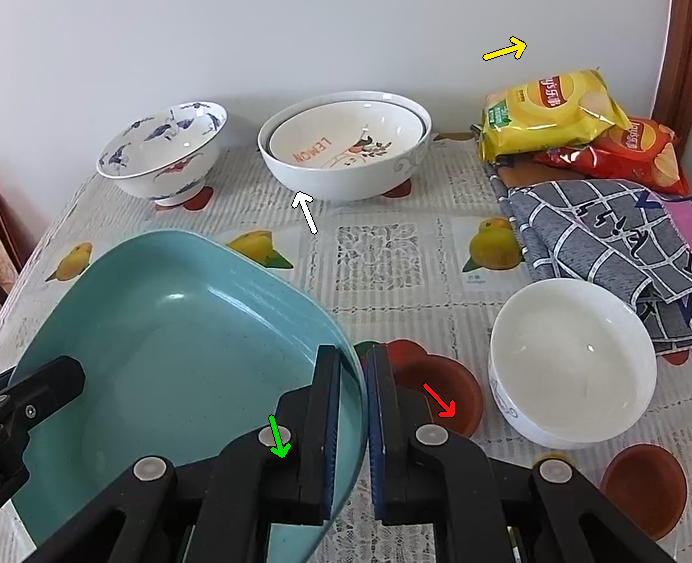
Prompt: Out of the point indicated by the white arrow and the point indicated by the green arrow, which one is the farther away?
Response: The point indicated by the white arrow.

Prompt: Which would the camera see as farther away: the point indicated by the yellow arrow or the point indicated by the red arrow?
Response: The point indicated by the yellow arrow.

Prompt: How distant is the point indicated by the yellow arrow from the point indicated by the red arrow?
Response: 48.4 cm.

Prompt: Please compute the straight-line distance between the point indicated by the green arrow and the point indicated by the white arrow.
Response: 40.9 cm.

